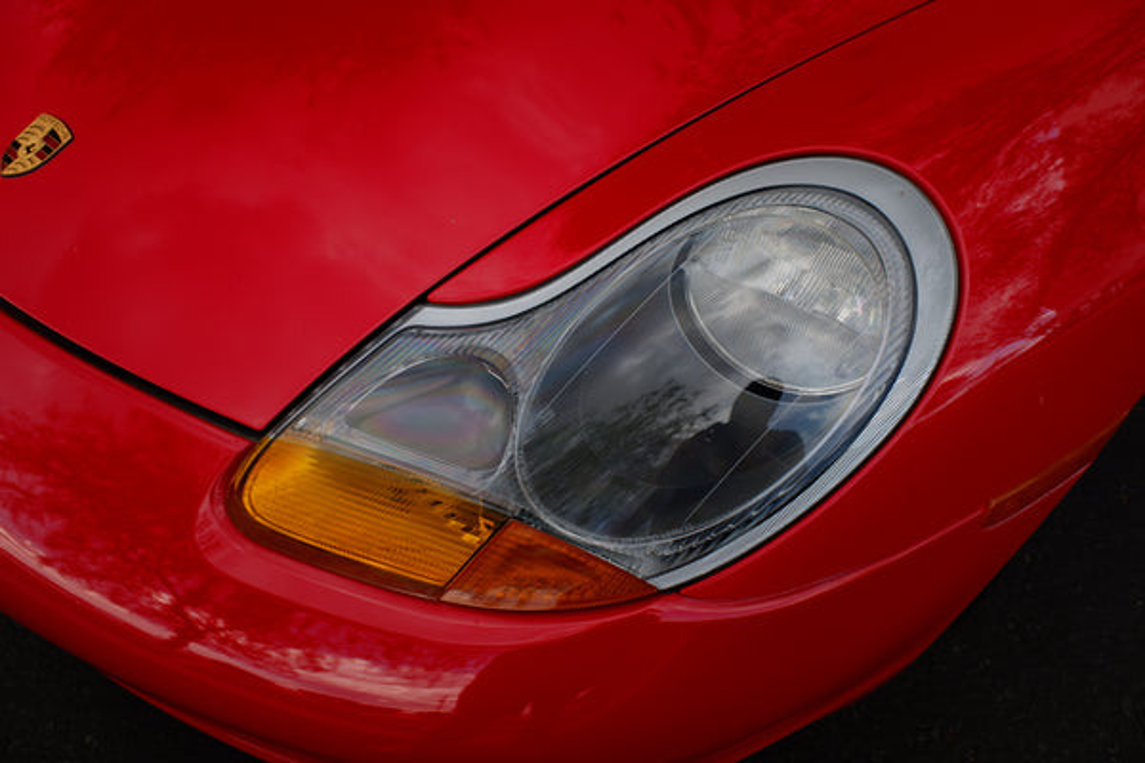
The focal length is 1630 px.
length (the clear headlight lens at pixel (x=623, y=399)) = 49 cm.
length (the amber turn signal lens at pixel (x=413, y=533)) = 28 cm.
the amber turn signal lens at pixel (x=413, y=533) depth (from camera) = 107 cm.
